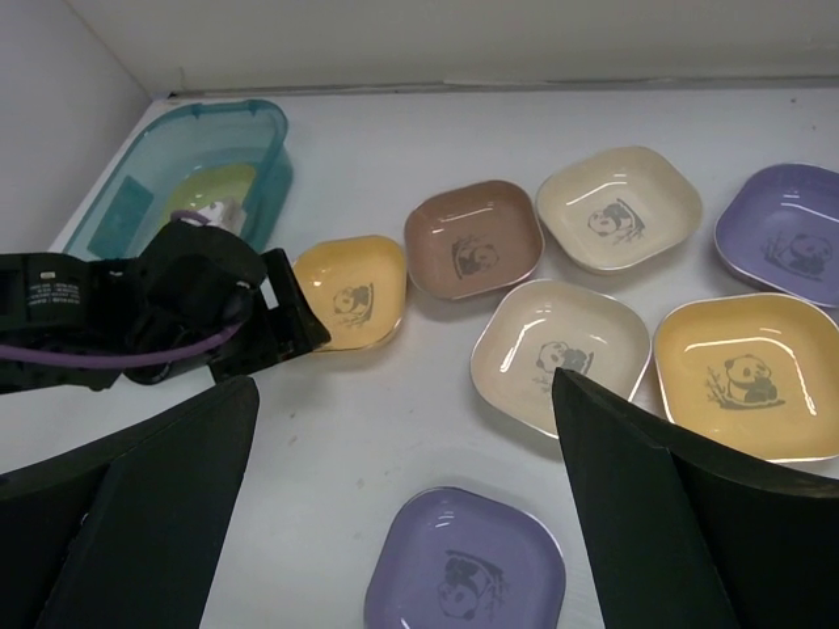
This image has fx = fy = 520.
The small panda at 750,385 is out of line with the gripper, and to fix that it must be moved in the image to the left.
In the frame, the small panda relative to the cream plate at 552,324 is on the right.
